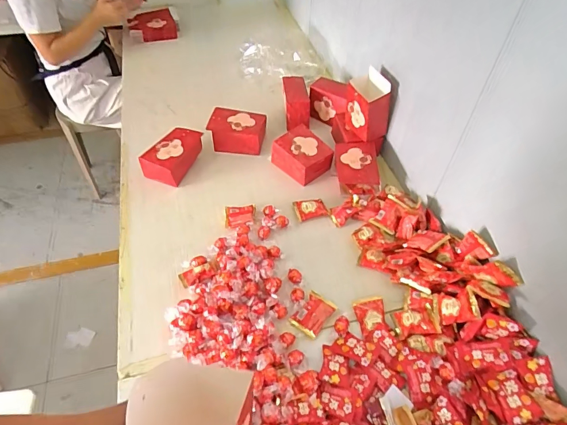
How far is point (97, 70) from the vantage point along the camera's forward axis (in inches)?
64.25

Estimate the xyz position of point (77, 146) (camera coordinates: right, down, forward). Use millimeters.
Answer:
(-1121, -359, 2104)

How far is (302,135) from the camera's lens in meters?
1.035

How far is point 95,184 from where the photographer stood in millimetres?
2161

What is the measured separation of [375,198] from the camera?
96.6cm

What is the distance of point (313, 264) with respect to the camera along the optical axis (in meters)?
0.862

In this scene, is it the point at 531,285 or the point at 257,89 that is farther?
the point at 257,89

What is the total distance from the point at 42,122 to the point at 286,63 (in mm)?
1832

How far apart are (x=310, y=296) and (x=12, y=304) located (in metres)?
1.572

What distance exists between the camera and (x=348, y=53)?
4.248 ft

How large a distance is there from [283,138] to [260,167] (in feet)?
0.346

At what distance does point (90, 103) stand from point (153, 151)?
86.5 cm

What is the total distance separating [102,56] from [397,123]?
135.0 cm

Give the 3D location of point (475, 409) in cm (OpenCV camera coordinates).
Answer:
(30.2, 31.1, 60.6)

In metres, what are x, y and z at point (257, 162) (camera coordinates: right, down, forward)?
(-0.072, -0.141, 1.079)

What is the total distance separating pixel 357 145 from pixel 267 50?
0.541m

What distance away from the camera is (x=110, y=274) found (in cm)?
172.7

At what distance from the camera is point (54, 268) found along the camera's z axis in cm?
182.4

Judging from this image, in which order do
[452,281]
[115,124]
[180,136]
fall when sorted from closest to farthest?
[452,281], [180,136], [115,124]

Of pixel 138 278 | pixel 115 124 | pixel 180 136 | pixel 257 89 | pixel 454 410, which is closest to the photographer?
pixel 454 410

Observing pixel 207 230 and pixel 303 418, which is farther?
pixel 207 230

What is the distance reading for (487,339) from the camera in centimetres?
68.2

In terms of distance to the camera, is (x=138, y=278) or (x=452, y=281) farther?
(x=138, y=278)
